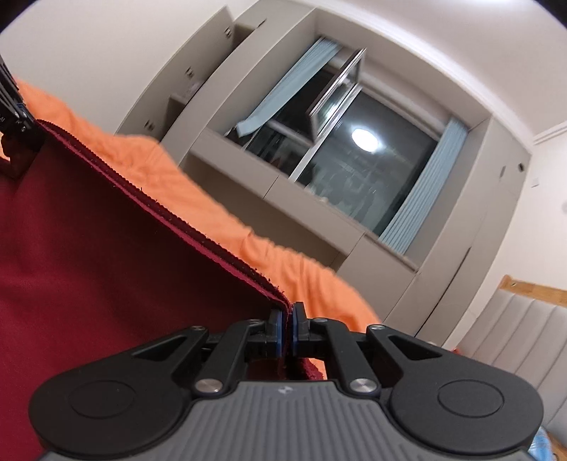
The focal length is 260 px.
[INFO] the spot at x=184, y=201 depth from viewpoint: 0.9 m
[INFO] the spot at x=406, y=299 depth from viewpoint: 1.7 m
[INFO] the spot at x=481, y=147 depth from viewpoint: 1.6 m
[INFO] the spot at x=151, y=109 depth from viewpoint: 1.8 m
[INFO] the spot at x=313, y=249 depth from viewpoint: 1.8 m
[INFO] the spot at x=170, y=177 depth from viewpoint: 1.1 m
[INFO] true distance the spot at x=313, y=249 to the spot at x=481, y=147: 1.6 m
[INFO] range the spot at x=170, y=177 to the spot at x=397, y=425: 1.2 m
